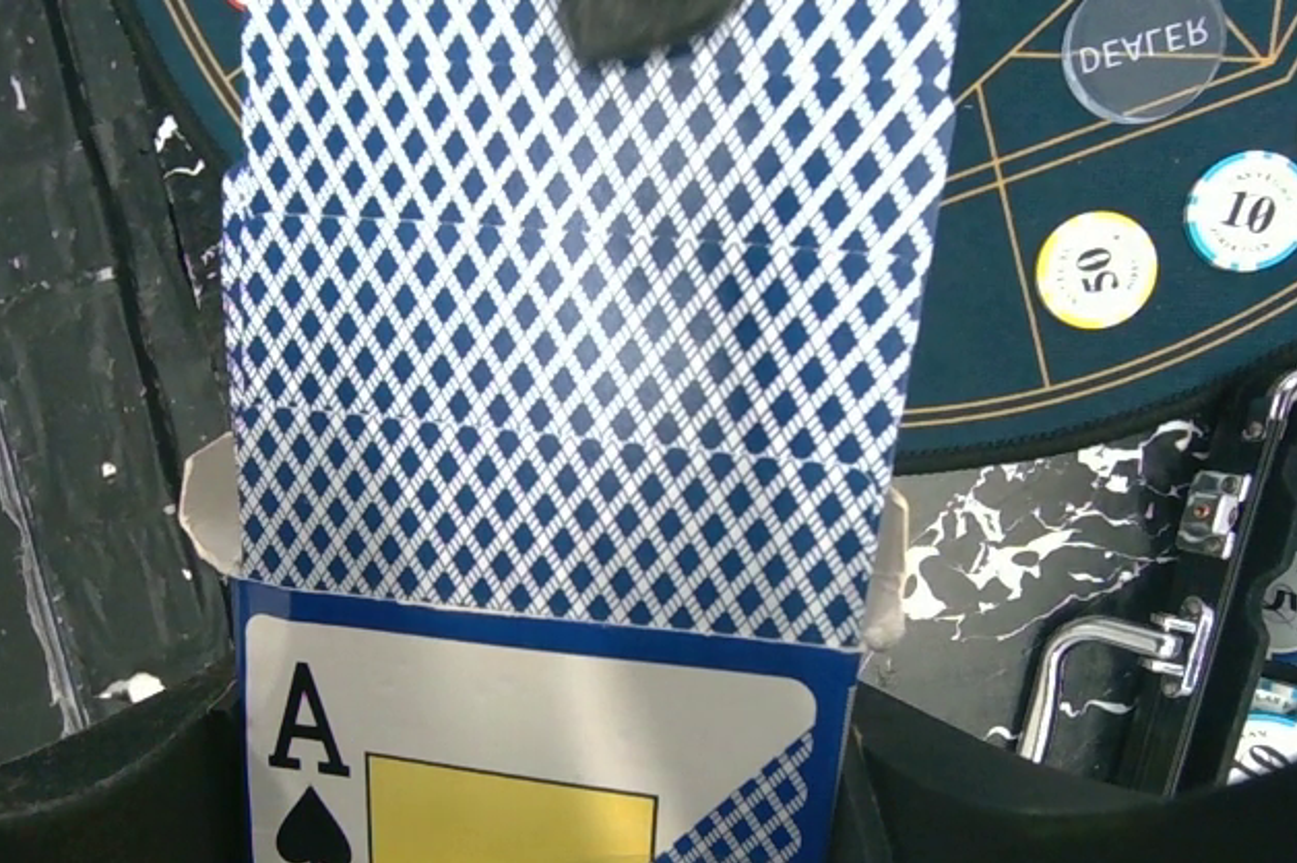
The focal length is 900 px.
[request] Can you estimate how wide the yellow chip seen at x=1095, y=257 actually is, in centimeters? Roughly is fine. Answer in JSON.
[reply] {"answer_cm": 4}
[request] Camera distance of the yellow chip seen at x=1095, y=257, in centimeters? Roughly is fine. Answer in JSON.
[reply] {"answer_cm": 31}
